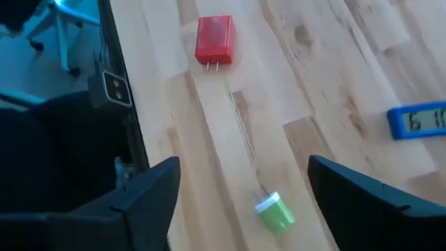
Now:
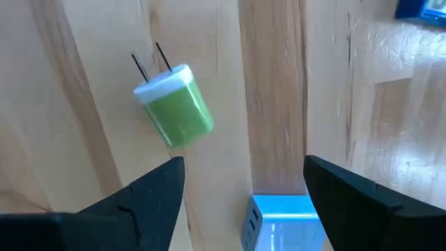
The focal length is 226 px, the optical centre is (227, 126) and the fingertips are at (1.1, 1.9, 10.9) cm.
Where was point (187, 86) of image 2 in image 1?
[276, 202]
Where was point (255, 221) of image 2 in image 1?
out of view
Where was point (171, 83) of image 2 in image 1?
[269, 201]
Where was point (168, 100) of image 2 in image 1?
[269, 210]
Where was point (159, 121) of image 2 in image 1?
[267, 222]
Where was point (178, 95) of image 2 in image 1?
[273, 207]
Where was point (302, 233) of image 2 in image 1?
out of view
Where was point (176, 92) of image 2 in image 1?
[272, 206]
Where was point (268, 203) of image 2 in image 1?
out of view
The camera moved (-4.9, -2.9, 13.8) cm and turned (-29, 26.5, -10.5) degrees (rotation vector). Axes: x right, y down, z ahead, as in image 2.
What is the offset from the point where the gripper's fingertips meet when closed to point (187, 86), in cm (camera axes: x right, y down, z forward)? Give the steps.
Match in image 1: (276, 202)
Lens distortion: small
Corrected for the turn = (276, 202) rotated by (29, -26.5, 10.5) degrees = (164, 81)
Disparity in x = 164 - 187 = -23 px
Pixels from centre = 164 - 227 = -63 px
Depth = (focal length * move right - pixels from centre * move ahead) / disparity = (226 * (-4.9) - (-63) * 13.8) / (-23) = (-1107.4 - (-869.4)) / (-23) = -238 / (-23) = 10.3 cm
Right of the camera = (x - centre x) * depth / focal length = (187 - 227) * 10.3 / 226 = -1.8 cm
Down from the camera = (y - centre y) * depth / focal length = (86 - 126) * 10.3 / 226 = -1.8 cm
From the fingertips = (right, down, depth) - fingertips = (-1.8, -1.8, 10.3) - (1.1, 1.9, 10.9) = (-2.9, -3.7, -0.6) cm
Is that point where the fingertips would close? no
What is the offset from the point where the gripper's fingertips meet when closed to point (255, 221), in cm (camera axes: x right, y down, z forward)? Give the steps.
Match in image 1: out of view, so can't triangulate
Depth by eye ≈ 16.3 cm
Right of the camera = (x - centre x) * depth / focal length = (255 - 227) * 16.3 / 226 = 2.0 cm
Down from the camera = (y - centre y) * depth / focal length = (221 - 126) * 16.3 / 226 = 6.9 cm
From the fingertips = (right, down, depth) - fingertips = (2.0, 6.9, 16.3) - (1.1, 1.9, 10.9) = (0.9, 5.0, 5.4) cm
Is that point where the fingertips would close? no
